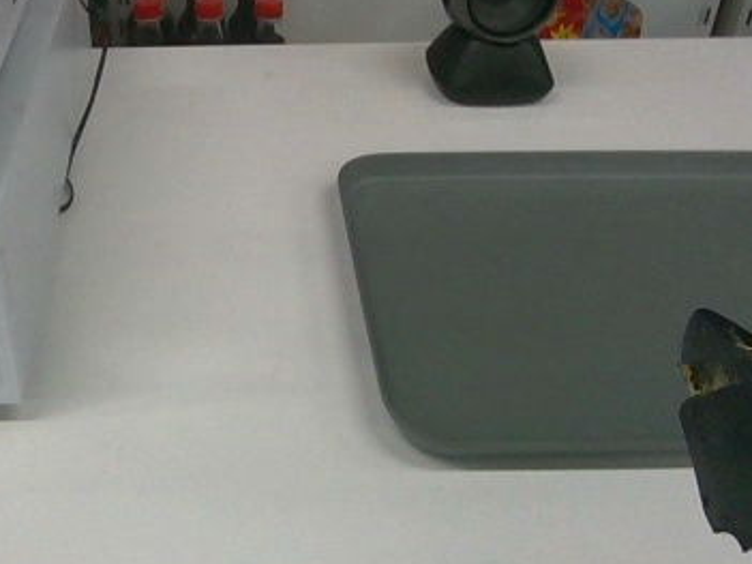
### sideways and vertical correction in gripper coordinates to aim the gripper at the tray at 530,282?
Right by 155 millimeters, then down by 245 millimeters.

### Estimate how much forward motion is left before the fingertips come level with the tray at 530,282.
314 millimeters.

